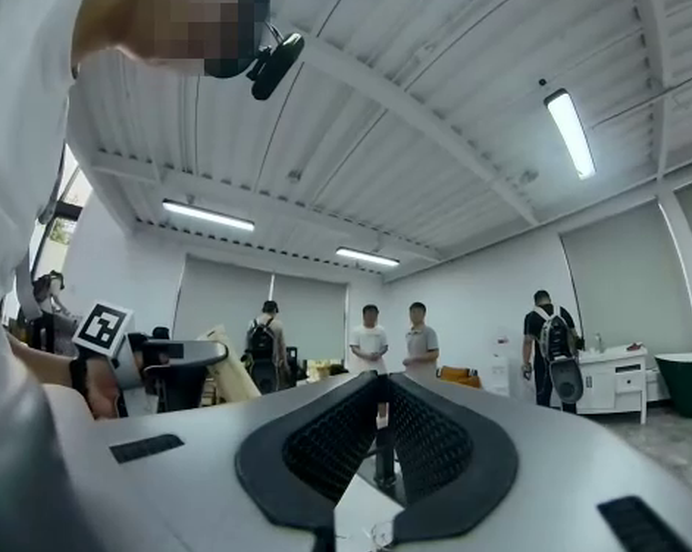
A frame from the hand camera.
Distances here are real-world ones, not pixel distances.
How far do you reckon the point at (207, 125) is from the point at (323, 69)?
about 1.27 m

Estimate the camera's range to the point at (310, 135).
about 1.78 m

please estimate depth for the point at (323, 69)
about 1.06 m

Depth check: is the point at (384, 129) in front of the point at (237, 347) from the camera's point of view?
yes

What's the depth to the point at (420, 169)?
about 2.05 m

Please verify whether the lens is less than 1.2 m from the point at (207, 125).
no

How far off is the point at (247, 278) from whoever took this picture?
about 4.32 m

